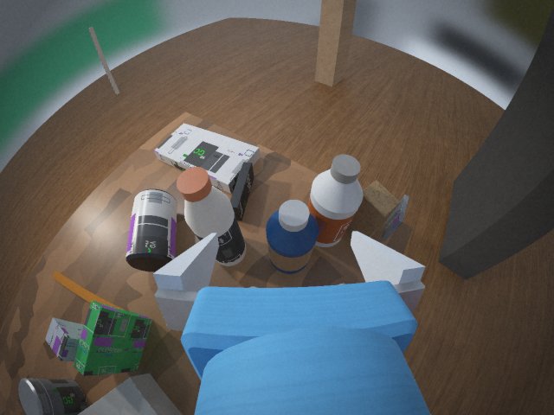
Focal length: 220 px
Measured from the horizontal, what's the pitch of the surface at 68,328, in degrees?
90
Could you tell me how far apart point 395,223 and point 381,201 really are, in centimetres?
4.6
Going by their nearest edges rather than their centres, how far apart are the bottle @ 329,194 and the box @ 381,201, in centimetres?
0.5
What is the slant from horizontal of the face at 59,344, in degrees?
0
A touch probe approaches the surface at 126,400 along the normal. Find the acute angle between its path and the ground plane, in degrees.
90
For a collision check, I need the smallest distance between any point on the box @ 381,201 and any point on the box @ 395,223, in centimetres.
0.9
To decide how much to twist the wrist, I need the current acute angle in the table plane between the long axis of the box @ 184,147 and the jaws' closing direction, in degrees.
30
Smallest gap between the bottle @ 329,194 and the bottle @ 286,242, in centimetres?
0.7
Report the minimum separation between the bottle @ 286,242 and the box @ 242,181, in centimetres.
6.2
